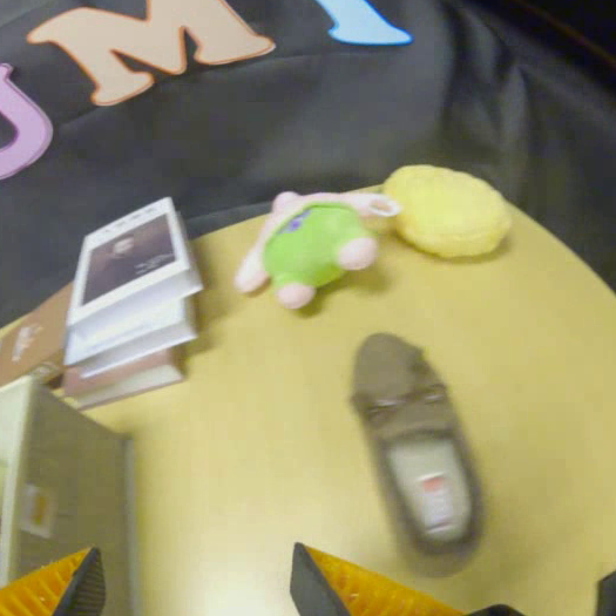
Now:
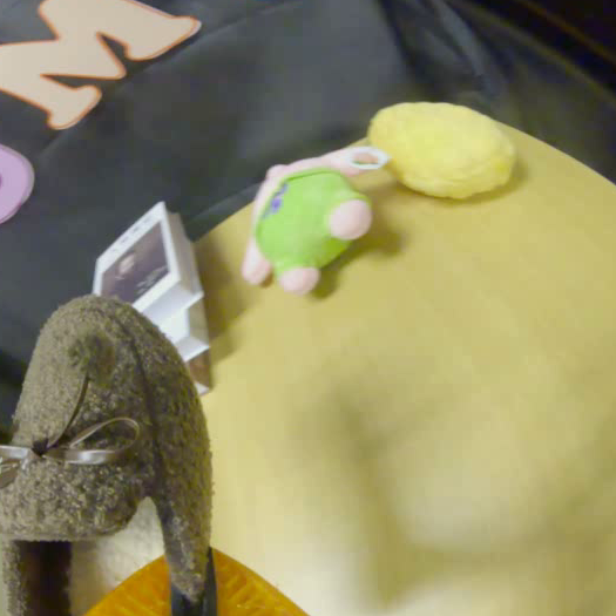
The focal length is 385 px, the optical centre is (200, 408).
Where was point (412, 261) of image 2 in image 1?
[392, 301]
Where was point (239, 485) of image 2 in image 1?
[198, 475]
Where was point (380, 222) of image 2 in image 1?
[376, 262]
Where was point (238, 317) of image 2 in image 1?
[219, 318]
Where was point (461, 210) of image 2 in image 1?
[443, 267]
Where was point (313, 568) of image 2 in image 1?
[270, 560]
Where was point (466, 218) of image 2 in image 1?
[448, 275]
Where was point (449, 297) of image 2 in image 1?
[421, 337]
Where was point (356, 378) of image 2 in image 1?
[327, 391]
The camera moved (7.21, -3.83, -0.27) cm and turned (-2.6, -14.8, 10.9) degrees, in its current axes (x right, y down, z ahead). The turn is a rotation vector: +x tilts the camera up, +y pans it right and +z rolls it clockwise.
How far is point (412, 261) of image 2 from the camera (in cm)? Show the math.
Match in image 1: (392, 301)
Lens distortion: too large to triangulate
Estimated depth ≈ 33.9 cm
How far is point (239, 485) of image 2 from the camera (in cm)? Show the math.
Match in image 1: (198, 475)
Lens distortion: too large to triangulate
Estimated depth ≈ 38.8 cm
